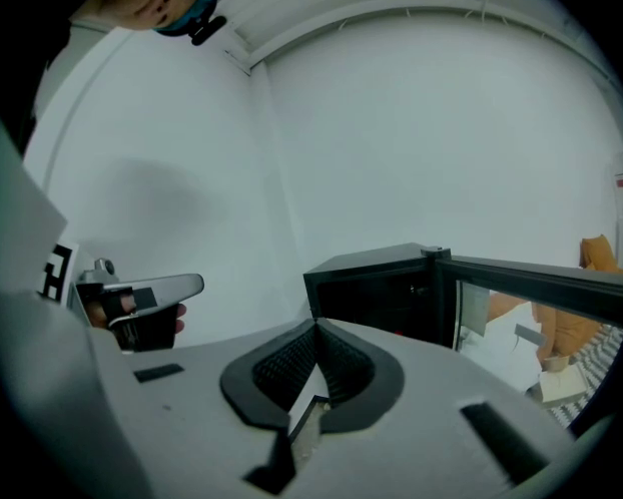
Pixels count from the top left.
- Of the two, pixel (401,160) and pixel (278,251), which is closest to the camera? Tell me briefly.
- Going with pixel (401,160).
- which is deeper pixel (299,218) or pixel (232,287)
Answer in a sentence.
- Pixel (299,218) lies farther out.
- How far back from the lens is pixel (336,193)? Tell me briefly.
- About 67.2cm from the camera.
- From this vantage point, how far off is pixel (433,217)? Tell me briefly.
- Estimated at 51.4cm.
